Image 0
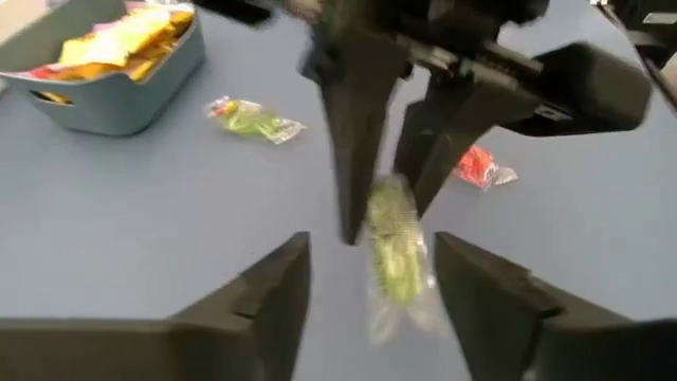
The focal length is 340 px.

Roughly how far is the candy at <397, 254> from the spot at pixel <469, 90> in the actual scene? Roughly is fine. roughly 63 millimeters
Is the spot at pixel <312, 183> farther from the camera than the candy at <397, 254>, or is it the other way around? the spot at pixel <312, 183>
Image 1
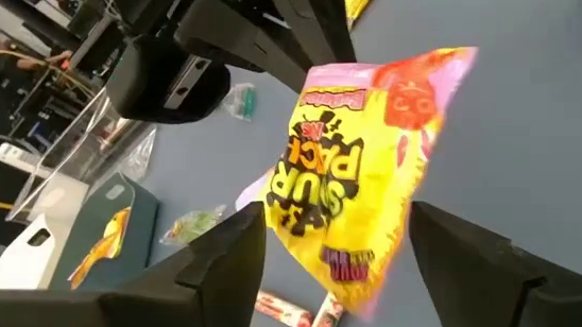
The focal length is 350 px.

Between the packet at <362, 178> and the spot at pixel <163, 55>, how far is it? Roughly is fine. roughly 130 millimeters
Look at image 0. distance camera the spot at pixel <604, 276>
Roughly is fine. roughly 198 millimeters
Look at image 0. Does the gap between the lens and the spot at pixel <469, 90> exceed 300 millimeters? no
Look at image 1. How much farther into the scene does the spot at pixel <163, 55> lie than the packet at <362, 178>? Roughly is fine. roughly 81 millimeters
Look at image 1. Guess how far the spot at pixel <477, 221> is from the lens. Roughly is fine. roughly 169 millimeters
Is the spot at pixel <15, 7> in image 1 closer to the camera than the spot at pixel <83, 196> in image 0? no
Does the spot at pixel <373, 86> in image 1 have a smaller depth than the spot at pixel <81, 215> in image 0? yes
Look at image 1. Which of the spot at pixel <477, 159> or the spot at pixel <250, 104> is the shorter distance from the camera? the spot at pixel <477, 159>
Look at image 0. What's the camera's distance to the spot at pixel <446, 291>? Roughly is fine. roughly 95 millimeters
